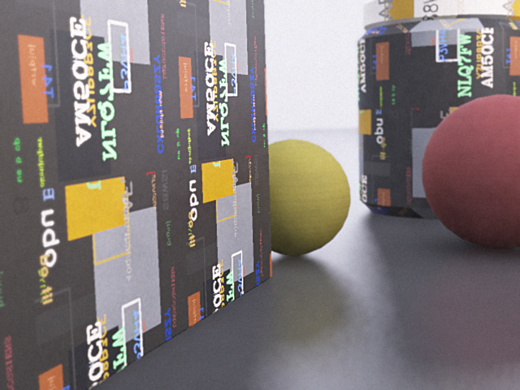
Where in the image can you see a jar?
(424, 85)

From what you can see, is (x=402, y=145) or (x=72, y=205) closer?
(x=72, y=205)

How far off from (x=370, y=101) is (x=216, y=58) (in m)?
0.188

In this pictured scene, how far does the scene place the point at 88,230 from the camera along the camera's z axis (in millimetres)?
145

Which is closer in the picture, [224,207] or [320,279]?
[224,207]

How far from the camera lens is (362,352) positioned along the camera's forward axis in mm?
165

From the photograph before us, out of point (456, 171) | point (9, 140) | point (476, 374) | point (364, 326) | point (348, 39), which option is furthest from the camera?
point (348, 39)

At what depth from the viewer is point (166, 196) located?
17.4 cm

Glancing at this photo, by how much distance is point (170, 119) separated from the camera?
175 millimetres

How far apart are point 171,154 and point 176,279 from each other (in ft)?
0.097

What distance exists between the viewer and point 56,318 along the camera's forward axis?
0.445ft

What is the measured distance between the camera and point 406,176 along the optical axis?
361 mm

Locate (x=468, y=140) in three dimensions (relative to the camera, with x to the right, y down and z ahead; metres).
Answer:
(0.072, -0.019, 0.261)

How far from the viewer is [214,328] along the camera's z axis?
187mm

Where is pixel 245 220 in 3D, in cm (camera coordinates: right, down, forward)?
(-0.4, 0.7, 22.0)

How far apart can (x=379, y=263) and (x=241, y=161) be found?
0.237 ft

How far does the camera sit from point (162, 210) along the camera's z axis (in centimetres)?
17.2

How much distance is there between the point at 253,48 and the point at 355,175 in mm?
415
